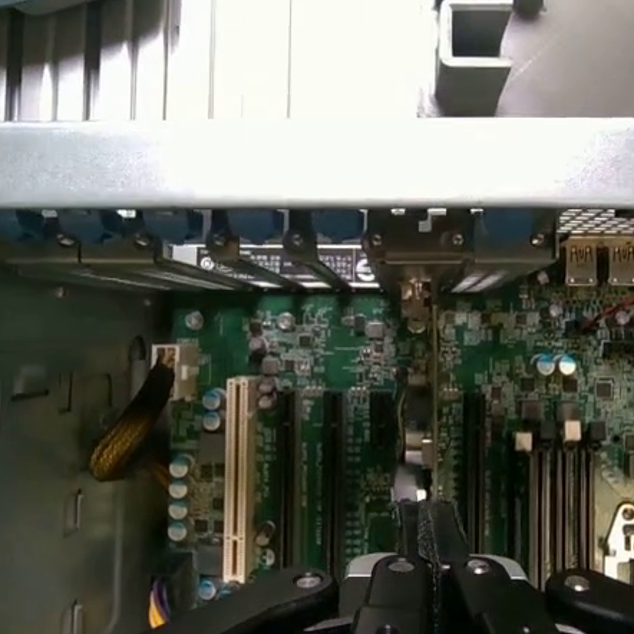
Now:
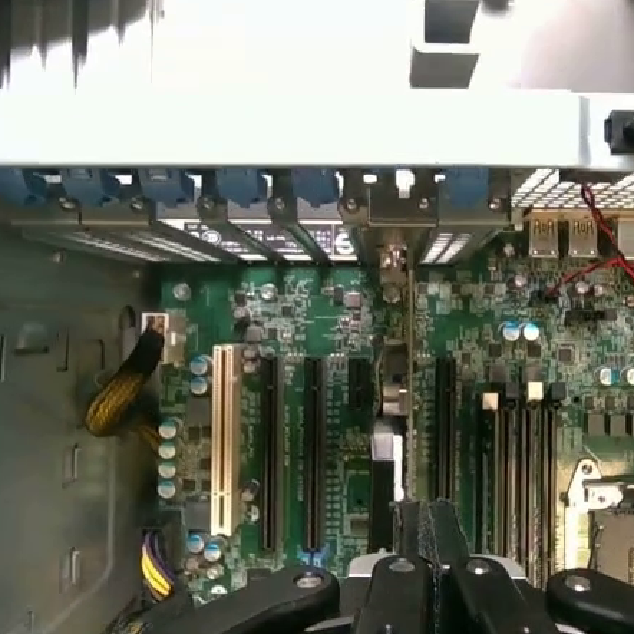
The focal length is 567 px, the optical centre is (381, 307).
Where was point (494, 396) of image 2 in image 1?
[527, 436]
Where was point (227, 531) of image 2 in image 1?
[240, 577]
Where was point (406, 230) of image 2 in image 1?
[432, 265]
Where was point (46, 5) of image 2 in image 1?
[59, 21]
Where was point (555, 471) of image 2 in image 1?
[594, 516]
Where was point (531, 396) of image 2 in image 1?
[568, 437]
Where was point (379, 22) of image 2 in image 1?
[403, 34]
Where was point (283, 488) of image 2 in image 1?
[300, 531]
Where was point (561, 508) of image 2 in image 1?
[600, 556]
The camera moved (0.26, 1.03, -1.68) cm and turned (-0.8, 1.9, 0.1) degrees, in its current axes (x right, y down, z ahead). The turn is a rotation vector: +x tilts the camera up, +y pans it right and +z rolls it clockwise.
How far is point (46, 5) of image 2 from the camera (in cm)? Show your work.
Same point in image 1: (59, 21)
Lens distortion: small
With the camera's turn undone = (59, 21) rotated by (0.8, -1.9, -0.1) degrees = (31, 6)
Shift in x = 31 - 46 = -15 px
Pixels from centre = 31 - 381 = -350 px
Depth = (focal length * move right - pixels from centre * move ahead) / shift = (567 * 0.26 - (-350) * (-1.68)) / (-15) = (147.42 - 588) / (-15) = -440.58 / (-15) = 29.4 cm
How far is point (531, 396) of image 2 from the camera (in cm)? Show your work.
Same point in image 1: (568, 437)
Lens distortion: small
With the camera's turn undone = (568, 437) rotated by (0.8, -1.9, -0.1) degrees = (547, 427)
Shift in y = 427 - 396 = 31 px
Pixels from centre = 427 - 307 = 120 px
Depth = (focal length * move down - pixels from centre * move ahead) / shift = (567 * 1.03 - 120 * (-1.68)) / 31 = (584.01 - (-201.6)) / 31 = 785.61 / 31 = 25.3 cm
